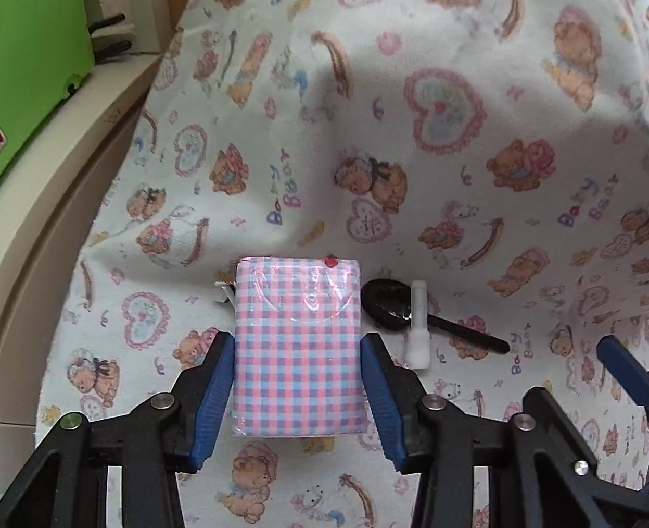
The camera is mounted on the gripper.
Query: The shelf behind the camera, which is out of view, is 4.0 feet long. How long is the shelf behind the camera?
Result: The shelf behind the camera is 4.0 feet long.
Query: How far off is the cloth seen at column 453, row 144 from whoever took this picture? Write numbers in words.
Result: twelve centimetres
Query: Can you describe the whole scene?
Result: A pink and blue checked packet, a black spoon-shaped utensil and a white cylindrical item lie on a white cloth printed with teddy bears and hearts. Black gripper jaws with blue pads reach in from the bottom, on either side of the packet. A bright green object sits on a pale ledge at the upper left.
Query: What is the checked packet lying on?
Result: It is lying on a white cloth printed with teddy bears.
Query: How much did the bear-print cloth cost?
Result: The photo can't show what the cloth cost, so I can't tell.
